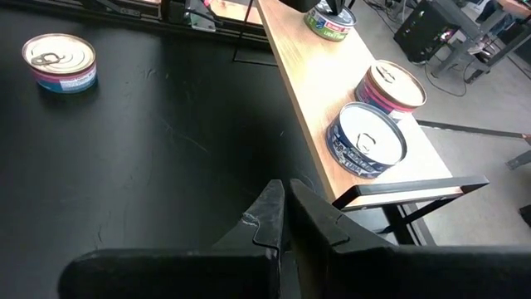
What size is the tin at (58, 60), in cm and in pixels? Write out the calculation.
Actual span ~ 9.0 cm
Endpoints: (58, 33), (58, 92)
Span in the image = 92 - 33 = 59 px
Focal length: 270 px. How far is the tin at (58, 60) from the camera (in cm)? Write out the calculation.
Depth = focal length * actual span / span in the image = 270 * 9.0 / 59 = 41.2 cm
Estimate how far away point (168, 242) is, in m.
0.328
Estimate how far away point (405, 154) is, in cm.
28.8
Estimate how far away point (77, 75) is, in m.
0.382
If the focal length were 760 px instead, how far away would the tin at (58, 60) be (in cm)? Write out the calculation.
Depth = focal length * actual span / span in the image = 760 * 9.0 / 59 = 115.9 cm
